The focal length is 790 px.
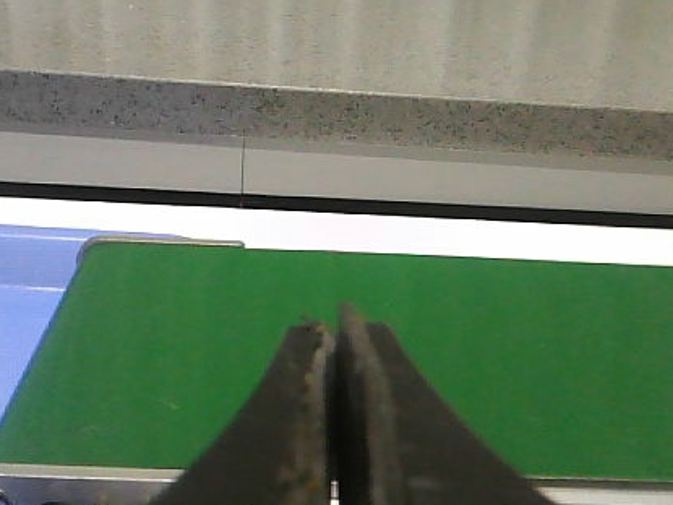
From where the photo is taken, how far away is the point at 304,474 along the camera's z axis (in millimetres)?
80

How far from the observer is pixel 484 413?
30.3 cm

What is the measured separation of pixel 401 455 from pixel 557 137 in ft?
1.72

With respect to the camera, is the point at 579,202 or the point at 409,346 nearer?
the point at 409,346

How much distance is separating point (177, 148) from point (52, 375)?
0.30 metres

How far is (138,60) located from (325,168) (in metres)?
0.16

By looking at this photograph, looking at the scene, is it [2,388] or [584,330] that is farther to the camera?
[2,388]

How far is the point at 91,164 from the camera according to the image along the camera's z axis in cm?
58.2

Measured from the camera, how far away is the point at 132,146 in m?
0.58

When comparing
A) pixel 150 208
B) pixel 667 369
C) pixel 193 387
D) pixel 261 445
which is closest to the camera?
pixel 261 445

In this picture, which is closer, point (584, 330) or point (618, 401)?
point (618, 401)

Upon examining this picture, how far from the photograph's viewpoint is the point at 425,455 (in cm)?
8.2

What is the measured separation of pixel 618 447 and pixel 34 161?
45.2 centimetres

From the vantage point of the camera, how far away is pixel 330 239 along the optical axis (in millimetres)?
553

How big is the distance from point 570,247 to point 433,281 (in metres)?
0.21

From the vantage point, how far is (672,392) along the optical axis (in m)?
0.32

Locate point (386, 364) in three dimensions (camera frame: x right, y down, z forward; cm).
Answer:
(0.7, 1.5, 10.5)

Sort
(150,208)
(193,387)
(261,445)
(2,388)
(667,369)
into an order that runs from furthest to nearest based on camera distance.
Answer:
(150,208) → (2,388) → (667,369) → (193,387) → (261,445)

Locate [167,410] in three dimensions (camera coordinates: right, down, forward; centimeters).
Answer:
(-6.1, 5.7, 29.3)

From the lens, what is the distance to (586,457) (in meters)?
0.29

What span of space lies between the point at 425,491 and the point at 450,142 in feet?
1.68

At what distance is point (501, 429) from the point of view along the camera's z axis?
29.6cm

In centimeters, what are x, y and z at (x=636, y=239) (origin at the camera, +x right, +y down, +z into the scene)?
(21.5, -1.0, 57.3)
